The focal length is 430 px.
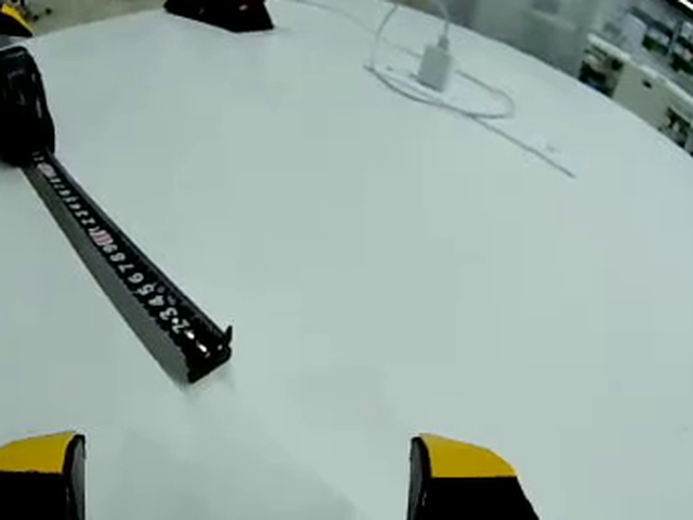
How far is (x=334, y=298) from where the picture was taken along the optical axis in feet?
0.79

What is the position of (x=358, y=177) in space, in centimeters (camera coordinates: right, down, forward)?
(1.0, -6.5, 33.4)

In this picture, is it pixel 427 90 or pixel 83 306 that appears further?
pixel 427 90

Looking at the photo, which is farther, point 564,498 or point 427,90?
point 427,90

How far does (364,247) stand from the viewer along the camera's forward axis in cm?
27.6

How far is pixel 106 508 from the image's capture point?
0.13 metres

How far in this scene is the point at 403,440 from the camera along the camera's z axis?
18.8cm

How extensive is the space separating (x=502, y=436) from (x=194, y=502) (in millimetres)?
149

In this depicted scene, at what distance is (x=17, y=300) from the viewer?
7.18 inches

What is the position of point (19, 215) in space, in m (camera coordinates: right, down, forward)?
(-0.218, -0.027, 0.226)

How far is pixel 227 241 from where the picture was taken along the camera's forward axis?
0.826ft

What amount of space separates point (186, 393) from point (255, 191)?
0.16 meters

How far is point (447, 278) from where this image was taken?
27.3 cm

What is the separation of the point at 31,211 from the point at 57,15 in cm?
377.0

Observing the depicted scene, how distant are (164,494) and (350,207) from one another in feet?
0.72

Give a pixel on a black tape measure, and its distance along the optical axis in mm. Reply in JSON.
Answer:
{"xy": [15, 100], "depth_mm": 235}

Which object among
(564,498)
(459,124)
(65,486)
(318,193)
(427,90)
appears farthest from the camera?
(427,90)

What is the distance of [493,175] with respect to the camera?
1.273 feet
